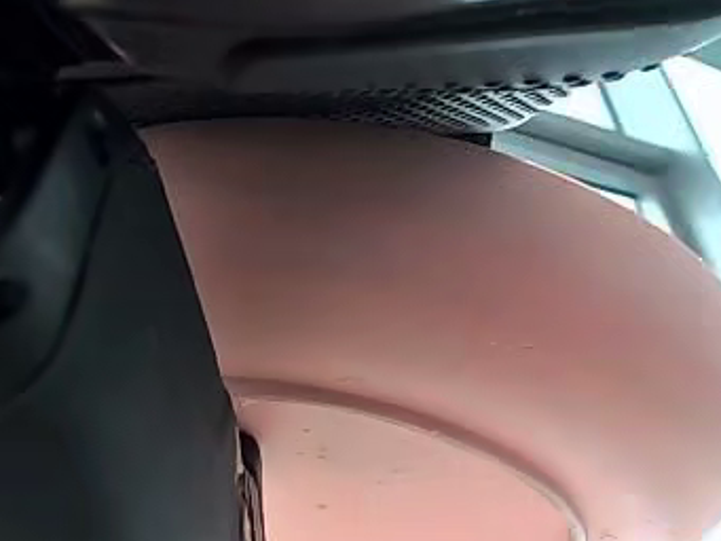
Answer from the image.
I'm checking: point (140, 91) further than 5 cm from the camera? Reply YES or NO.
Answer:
YES
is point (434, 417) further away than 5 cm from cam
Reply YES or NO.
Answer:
YES
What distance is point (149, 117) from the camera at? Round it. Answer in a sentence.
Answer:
I'd say 8 cm.
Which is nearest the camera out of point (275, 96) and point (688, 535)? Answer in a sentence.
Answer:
The nearer one is point (275, 96).
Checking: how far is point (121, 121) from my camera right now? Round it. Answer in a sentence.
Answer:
The depth is 6 cm.
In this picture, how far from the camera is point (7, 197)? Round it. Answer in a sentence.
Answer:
I'd say 5 cm.
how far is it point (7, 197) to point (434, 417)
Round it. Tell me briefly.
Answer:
Looks like 8 cm.
